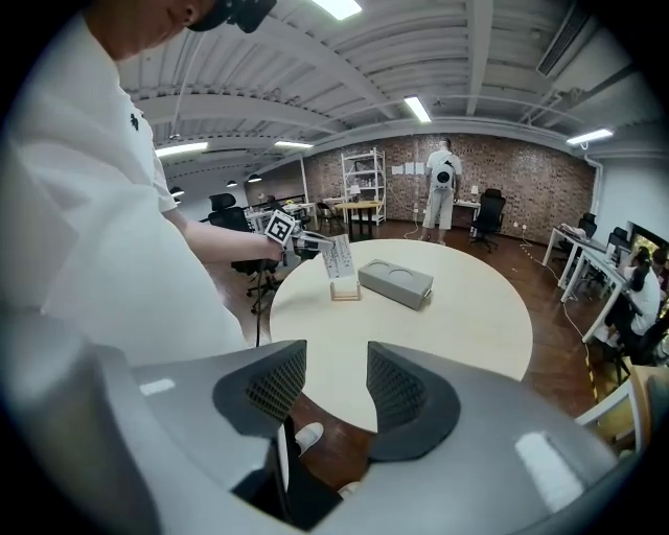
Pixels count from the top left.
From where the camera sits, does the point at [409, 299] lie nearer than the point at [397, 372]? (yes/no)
No
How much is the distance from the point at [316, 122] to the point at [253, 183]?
Approx. 372.0 centimetres
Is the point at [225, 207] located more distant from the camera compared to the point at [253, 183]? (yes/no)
No
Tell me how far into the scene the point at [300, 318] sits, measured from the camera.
Approx. 48.2 centimetres
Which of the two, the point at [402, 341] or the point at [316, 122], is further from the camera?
The point at [316, 122]
